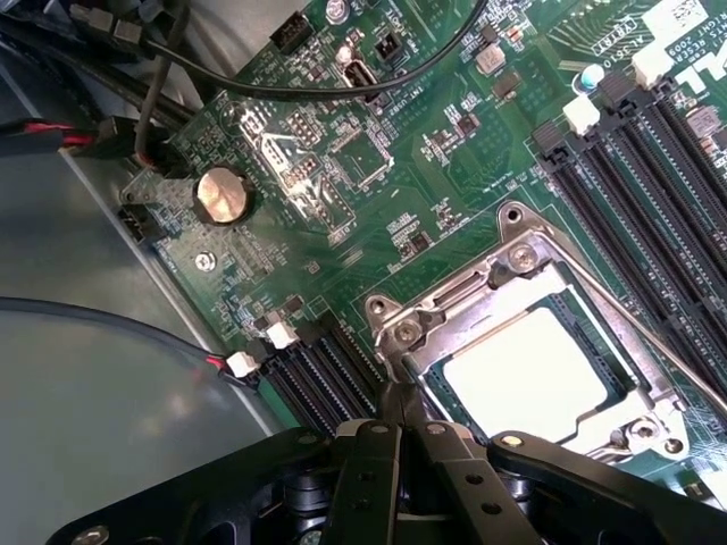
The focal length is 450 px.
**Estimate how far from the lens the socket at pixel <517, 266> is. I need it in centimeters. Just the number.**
14.3

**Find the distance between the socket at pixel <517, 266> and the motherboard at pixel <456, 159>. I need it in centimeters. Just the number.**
4.0

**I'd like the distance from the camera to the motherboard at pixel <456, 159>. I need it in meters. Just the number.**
0.147

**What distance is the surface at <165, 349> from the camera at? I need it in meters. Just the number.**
0.159

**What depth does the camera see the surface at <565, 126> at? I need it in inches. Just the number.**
5.0

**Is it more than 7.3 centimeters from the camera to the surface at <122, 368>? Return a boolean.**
True

